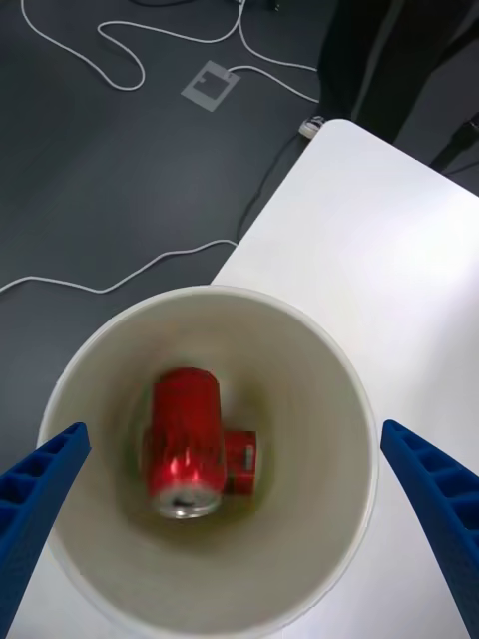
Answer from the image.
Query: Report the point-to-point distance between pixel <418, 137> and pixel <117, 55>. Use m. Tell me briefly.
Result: roughly 1.28m
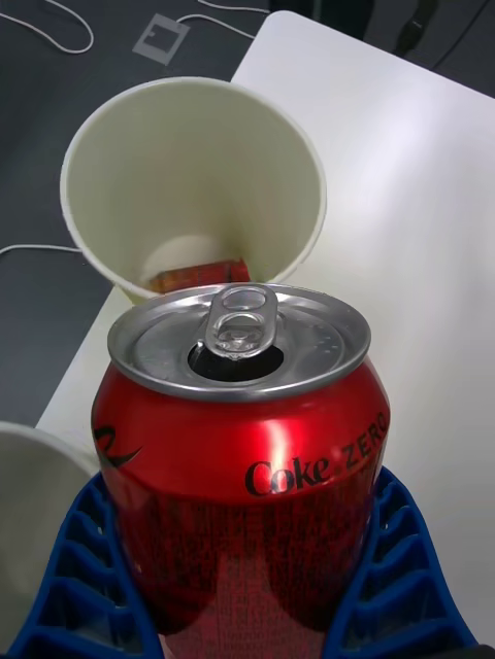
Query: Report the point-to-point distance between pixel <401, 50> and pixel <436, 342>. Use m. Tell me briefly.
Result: roughly 0.88m
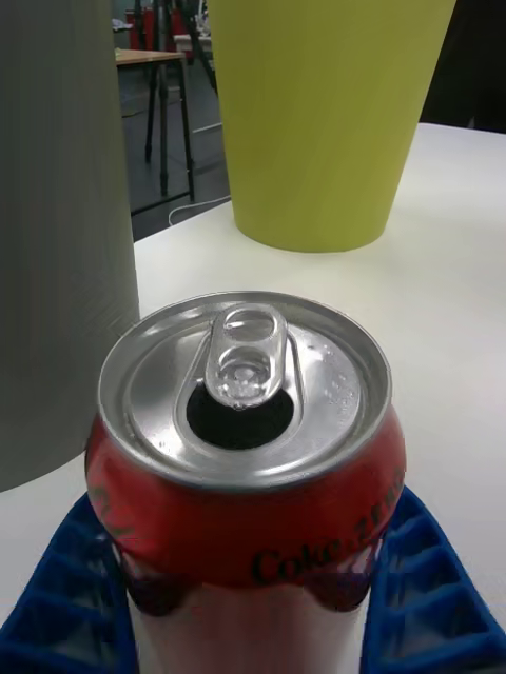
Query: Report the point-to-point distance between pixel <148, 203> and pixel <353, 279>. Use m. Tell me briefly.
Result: roughly 2.18m
